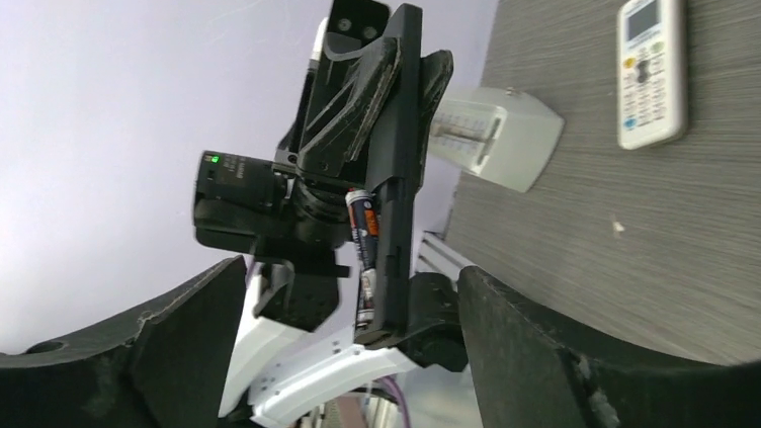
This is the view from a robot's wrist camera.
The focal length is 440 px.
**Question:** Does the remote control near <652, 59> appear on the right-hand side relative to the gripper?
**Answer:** yes

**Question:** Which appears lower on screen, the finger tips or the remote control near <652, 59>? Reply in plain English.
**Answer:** In the photo, the finger tips appear lower than the remote control near <652, 59>.

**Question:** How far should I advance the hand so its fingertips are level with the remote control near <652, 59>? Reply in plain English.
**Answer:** Projected onto the approach axis, the distance from the fingertips to the remote control near <652, 59> comes to 23.2 centimetres.

